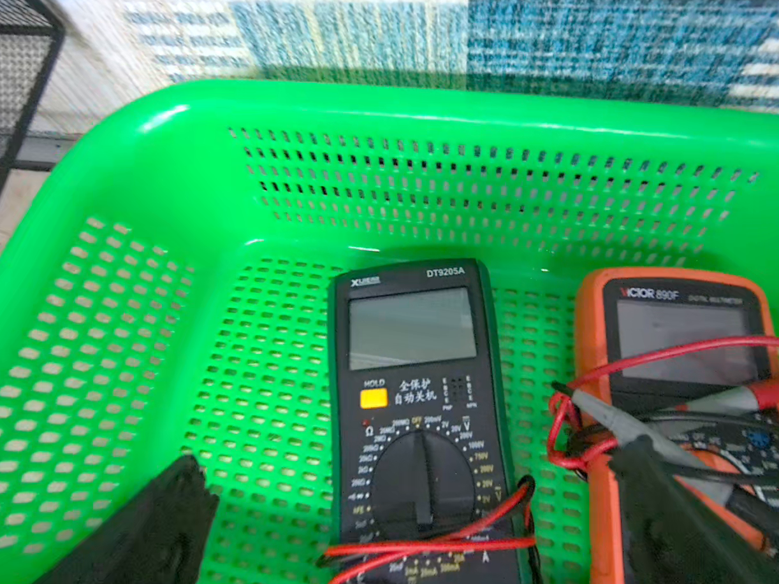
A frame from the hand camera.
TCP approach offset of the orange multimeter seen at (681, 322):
0.10 metres
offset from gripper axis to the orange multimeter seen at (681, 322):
Right 0.12 metres / down 0.03 metres
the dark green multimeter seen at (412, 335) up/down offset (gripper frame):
Down 0.05 metres
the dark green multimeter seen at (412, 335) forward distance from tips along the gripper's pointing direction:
0.11 metres
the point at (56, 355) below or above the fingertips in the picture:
Above
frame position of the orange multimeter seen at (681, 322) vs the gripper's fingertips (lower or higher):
Higher
